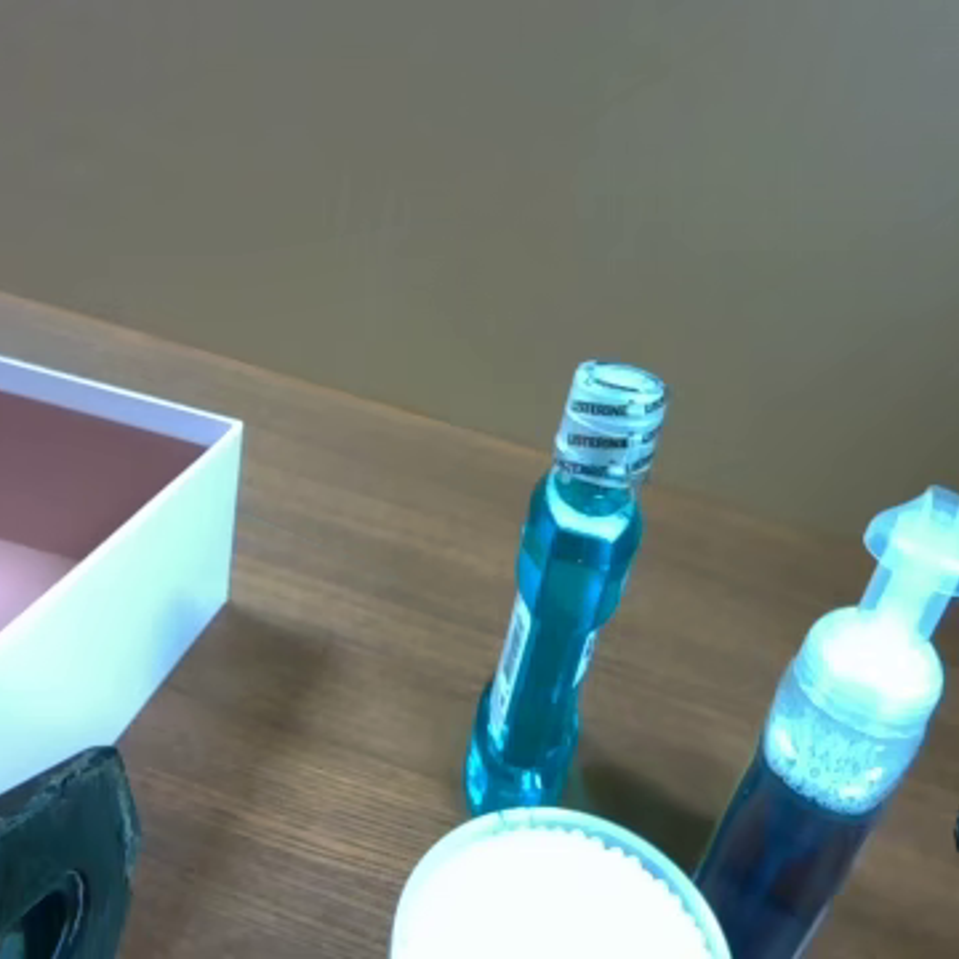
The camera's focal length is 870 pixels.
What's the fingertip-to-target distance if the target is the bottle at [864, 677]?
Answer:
Looks like 17.2 cm.
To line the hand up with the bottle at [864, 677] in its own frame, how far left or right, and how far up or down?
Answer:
Go 8.2 cm to the right and 8.2 cm down.
